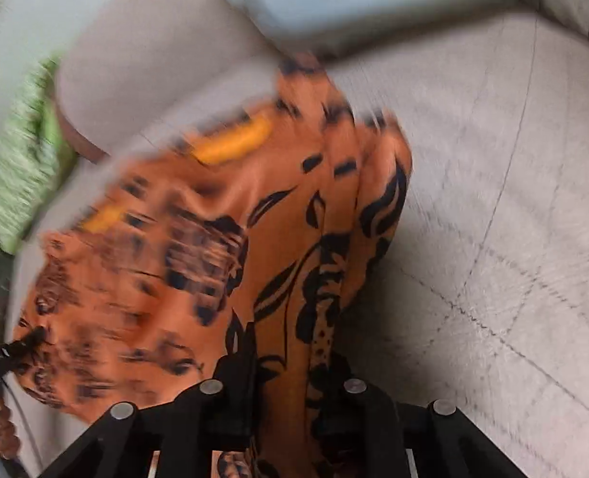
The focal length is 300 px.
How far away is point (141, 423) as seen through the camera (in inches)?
2.35

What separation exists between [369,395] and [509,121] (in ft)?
0.809

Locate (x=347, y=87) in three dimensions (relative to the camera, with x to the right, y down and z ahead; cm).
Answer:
(5.3, -14.4, 24.8)

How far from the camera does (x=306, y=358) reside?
8.2 centimetres

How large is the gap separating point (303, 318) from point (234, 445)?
0.043 metres

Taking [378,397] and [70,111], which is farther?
[70,111]

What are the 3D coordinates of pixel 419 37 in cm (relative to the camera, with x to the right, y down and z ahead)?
(13.1, -20.4, 22.4)

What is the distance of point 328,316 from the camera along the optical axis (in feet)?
0.285

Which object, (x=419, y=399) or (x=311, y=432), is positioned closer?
(x=311, y=432)

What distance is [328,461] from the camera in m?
0.070

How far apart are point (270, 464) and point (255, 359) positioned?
35 millimetres

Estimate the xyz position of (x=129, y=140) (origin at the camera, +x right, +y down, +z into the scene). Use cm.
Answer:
(-26.1, -16.1, 39.6)

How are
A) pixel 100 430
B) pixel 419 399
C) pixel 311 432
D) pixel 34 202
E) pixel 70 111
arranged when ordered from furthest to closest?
1. pixel 34 202
2. pixel 70 111
3. pixel 419 399
4. pixel 311 432
5. pixel 100 430

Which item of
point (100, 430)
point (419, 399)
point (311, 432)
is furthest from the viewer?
point (419, 399)

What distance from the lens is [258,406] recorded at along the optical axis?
77 millimetres

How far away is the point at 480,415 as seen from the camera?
141 millimetres

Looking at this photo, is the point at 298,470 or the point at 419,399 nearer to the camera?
the point at 298,470

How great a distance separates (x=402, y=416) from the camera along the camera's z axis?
0.216ft

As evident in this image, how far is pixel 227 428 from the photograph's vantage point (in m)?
0.062

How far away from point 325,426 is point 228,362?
0.037m

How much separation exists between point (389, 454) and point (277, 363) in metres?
0.044

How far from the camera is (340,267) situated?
92 mm

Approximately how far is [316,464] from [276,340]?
4.2cm
